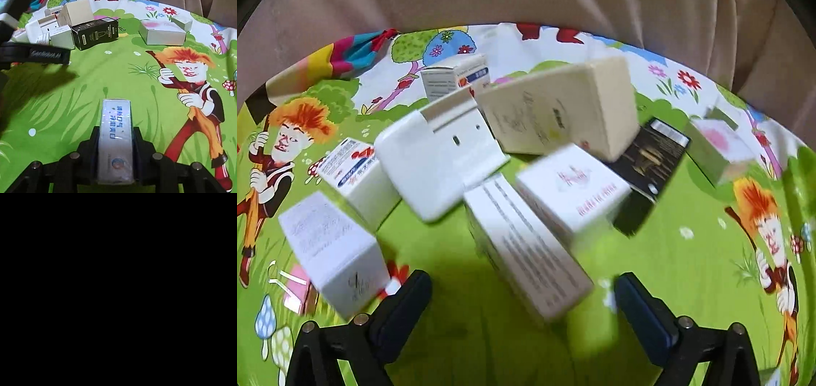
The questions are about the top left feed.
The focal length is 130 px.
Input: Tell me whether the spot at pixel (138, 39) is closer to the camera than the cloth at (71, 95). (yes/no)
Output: No.
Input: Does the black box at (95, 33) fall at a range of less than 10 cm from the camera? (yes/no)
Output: No.
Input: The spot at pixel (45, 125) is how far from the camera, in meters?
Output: The estimated depth of the spot at pixel (45, 125) from the camera is 0.130 m.
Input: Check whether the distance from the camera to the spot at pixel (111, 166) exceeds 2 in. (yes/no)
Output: Yes.
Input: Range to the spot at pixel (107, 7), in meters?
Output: The estimated depth of the spot at pixel (107, 7) from the camera is 0.375 m.
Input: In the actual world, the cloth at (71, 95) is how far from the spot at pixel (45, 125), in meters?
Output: A straight line from the cloth at (71, 95) to the spot at pixel (45, 125) would be 0.048 m long.
